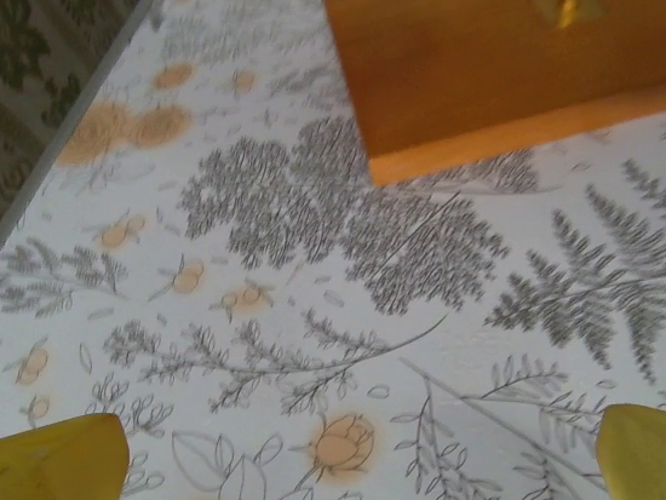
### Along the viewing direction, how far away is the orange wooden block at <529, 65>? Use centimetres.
It's 19.4 centimetres away.

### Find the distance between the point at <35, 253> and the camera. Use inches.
The depth is 8.8 inches.

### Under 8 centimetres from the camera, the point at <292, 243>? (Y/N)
N

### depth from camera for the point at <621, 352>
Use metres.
Maybe 0.147 metres.

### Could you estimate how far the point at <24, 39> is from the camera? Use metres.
Close to 0.314 metres.

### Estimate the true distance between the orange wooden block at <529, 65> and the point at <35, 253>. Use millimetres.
Around 235 millimetres.

